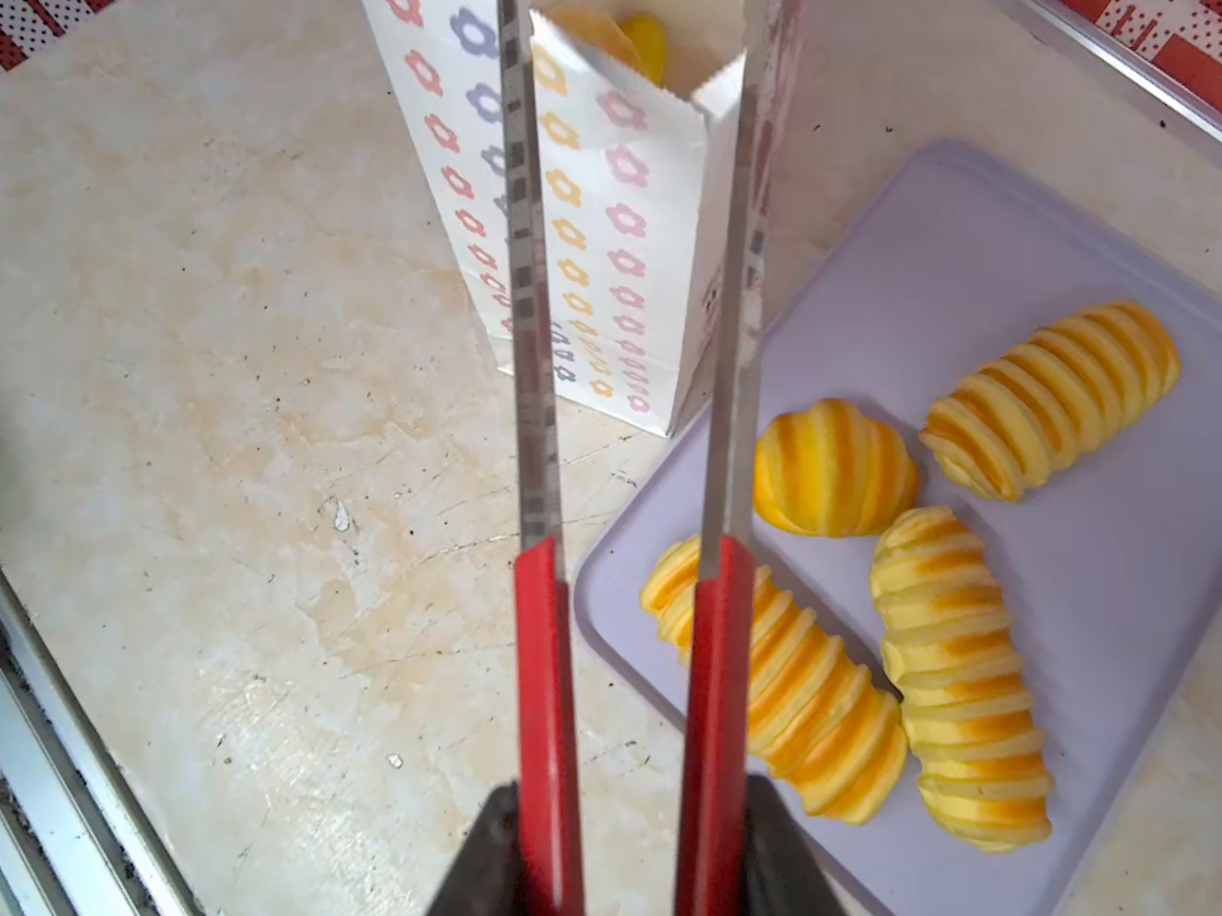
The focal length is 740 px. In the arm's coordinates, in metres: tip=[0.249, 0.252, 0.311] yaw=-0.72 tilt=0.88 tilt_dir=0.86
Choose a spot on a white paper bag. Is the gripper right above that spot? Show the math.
White paper bag: pixel (622, 237)
Going straight down, the gripper lands at: (621, 843)
Gap right in the picture: about 0.000 m
Gap up in the picture: about 0.165 m
Picture right, in the arm's axes = (cos(yaw), sin(yaw)) = (cos(-0.72), sin(-0.72)) = (0.752, -0.659)
Picture up, in the arm's axes = (-sin(yaw), cos(yaw)) = (0.659, 0.752)
Move = gap right * picture right + gap up * picture up = 0.000 * (0.752, -0.659) + 0.165 * (0.659, 0.752) = (0.109, 0.124) m
Target = tip + move = (0.249, 0.252) + (0.109, 0.124) = (0.358, 0.376) m
Distance to move = sqrt(0.109^2 + 0.124^2) = 0.165 m
Lined up (within 0.02 m)? 0.165 >= 0.02, so no
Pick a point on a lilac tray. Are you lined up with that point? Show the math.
Lilac tray: pixel (1158, 578)
Going straight down, the gripper lands at: (621, 843)
Gap right in the picture: about 0.279 m
Gap up in the picture: about 0.089 m
Picture right, in the arm's axes = (cos(yaw), sin(yaw)) = (cos(-0.72), sin(-0.72)) = (0.752, -0.659)
Picture up, in the arm's axes = (-sin(yaw), cos(yaw)) = (0.659, 0.752)
Move = gap right * picture right + gap up * picture up = 0.279 * (0.752, -0.659) + 0.089 * (0.659, 0.752) = (0.268, -0.117) m
Target = tip + move = (0.249, 0.252) + (0.268, -0.117) = (0.517, 0.135) m
Distance to move = sqrt(0.268^2 + (-0.117)^2) = 0.292 m
Lined up (within 0.02 m)? 0.292 >= 0.02, so no
